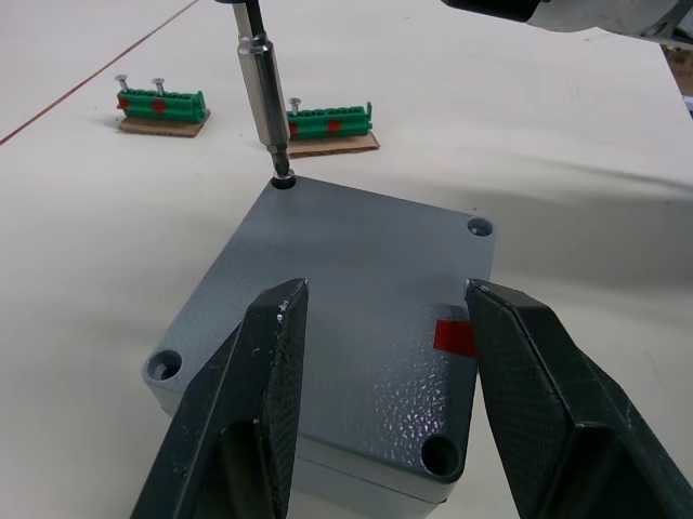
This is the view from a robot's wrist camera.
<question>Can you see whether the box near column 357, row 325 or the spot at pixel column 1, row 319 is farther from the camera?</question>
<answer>The spot at pixel column 1, row 319 is the more distant one.</answer>
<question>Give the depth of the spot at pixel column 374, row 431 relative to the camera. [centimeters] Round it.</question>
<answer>Approximately 9 centimeters.</answer>
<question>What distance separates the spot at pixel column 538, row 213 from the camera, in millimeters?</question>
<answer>I'd estimate 212 millimeters.</answer>
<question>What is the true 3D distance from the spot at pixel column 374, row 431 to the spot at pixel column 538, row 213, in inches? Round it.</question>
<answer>I'd say 6 inches.</answer>
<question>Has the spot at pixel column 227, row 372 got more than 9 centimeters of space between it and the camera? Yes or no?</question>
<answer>No.</answer>
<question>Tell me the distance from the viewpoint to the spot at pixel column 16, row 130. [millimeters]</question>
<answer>Close to 238 millimeters.</answer>
